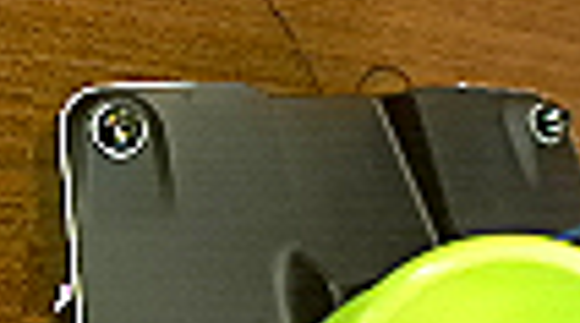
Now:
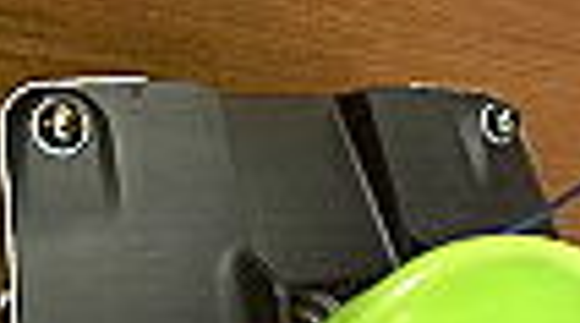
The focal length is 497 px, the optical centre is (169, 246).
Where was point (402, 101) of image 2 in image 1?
[449, 101]
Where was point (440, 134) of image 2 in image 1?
[488, 134]
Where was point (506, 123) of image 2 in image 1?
[555, 123]
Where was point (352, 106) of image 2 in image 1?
[398, 107]
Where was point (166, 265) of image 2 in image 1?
[222, 263]
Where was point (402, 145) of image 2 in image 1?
[450, 145]
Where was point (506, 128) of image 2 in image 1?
[555, 128]
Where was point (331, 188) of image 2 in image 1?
[378, 189]
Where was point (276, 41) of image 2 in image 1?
[315, 44]
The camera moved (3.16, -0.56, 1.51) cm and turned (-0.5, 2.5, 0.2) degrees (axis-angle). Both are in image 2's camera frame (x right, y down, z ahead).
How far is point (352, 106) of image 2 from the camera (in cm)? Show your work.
Match in image 1: (398, 107)
Lens distortion: small
Without the rotation = (398, 107) rotated by (0.5, -2.5, -0.2) degrees = (372, 104)
Disparity in x = 372 - 352 = 20 px
Pixels from centre = 372 - 169 = 203 px
Depth = (focal length × move right - pixels from centre × move ahead) / disparity = (497 × 3.16 - 203 × 1.51) / 20 = (1570.52 - 306.53) / 20 = 1263.99 / 20 = 63.2 cm
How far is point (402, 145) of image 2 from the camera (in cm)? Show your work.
Match in image 1: (450, 145)
Lens distortion: small
Without the rotation = (450, 145) rotated by (0.5, -2.5, -0.2) degrees = (422, 142)
Disparity in x = 422 - 402 = 20 px
Pixels from centre = 422 - 169 = 253 px
Depth = (focal length × move right - pixels from centre × move ahead) / disparity = (497 × 3.16 - 253 × 1.51) / 20 = (1570.52 - 382.03) / 20 = 1188.49 / 20 = 59.4 cm
